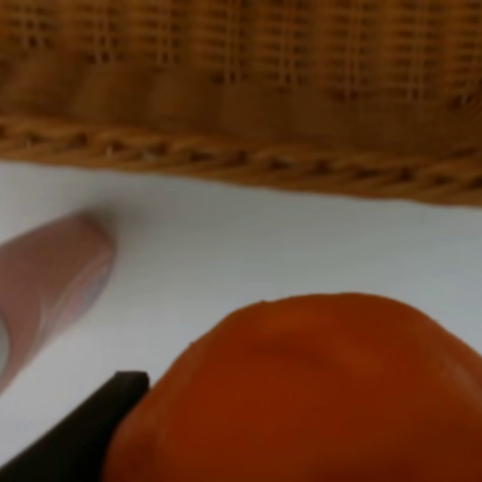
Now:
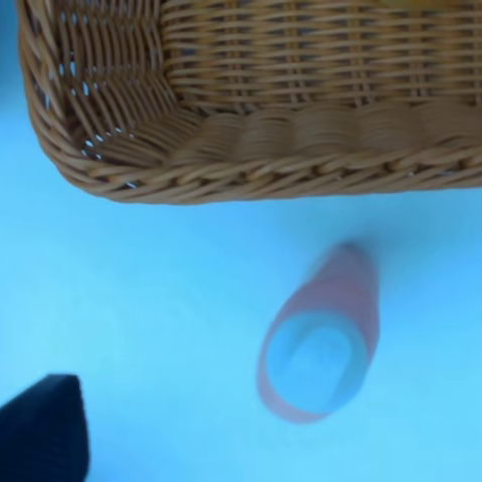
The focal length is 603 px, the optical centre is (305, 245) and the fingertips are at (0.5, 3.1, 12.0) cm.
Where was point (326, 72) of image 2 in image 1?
[66, 17]
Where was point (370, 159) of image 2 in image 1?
[60, 127]
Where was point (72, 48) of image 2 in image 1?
out of view
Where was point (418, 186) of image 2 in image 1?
[120, 166]
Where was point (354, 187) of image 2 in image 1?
[48, 157]
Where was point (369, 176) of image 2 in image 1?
[61, 146]
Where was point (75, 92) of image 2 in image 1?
out of view
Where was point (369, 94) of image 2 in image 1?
[111, 51]
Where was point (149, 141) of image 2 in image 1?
out of view
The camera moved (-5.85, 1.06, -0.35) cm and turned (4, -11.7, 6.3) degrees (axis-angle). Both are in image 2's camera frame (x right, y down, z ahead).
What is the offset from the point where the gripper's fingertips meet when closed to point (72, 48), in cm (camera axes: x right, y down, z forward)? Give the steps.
Same point in image 1: out of view, so can't triangulate
Depth by eye ≈ 22.0 cm
Right of the camera = (x − centre x) × depth / focal length = (72 − 305) × 22.0 / 603 = -8.5 cm
Down from the camera = (y − centre y) × depth / focal length = (48 − 245) × 22.0 / 603 = -7.2 cm
From the fingertips = (right, down, depth) − fingertips = (-8.5, -7.2, 22.0) − (0.5, 3.1, 12.0) = (-9.0, -10.3, 10.0) cm
Between the fingers? no
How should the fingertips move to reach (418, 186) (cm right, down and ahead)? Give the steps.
Same point in image 1: (120, 166)
Lens distortion: small
With the camera's turn undone = (120, 166) rotated by (-4, 11.7, -6.3) degrees = (244, 224)
Shift in x = 244 − 418 = -174 px
Pixels from centre = 244 − 305 = -61 px
Depth = (focal length × move right − pixels from centre × move ahead) / shift = (603 × (-5.85) − (-61) × (-0.35)) / (-174) = (-3527.55 − 21.35) / (-174) = -3548.9 / (-174) = 20.4 cm
Right of the camera = (x − centre x) × depth / focal length = (418 − 305) × 20.4 / 603 = 3.8 cm
Down from the camera = (y − centre y) × depth / focal length = (186 − 245) × 20.4 / 603 = -2.0 cm
From the fingertips = (right, down, depth) − fingertips = (3.8, -2.0, 20.4) − (0.5, 3.1, 12.0) = (3.3, -5.1, 8.4) cm
Between the fingers? no
